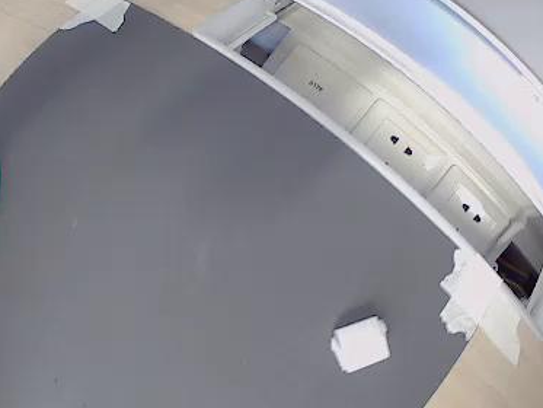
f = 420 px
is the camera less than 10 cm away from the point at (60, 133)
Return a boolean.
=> False
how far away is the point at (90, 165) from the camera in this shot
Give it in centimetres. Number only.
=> 22.8
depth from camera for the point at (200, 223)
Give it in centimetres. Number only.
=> 22.4
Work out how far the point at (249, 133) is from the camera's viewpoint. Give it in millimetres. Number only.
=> 243
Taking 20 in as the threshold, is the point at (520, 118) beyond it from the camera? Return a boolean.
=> False
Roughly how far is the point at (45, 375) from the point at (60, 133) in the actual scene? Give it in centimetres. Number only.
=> 15.6
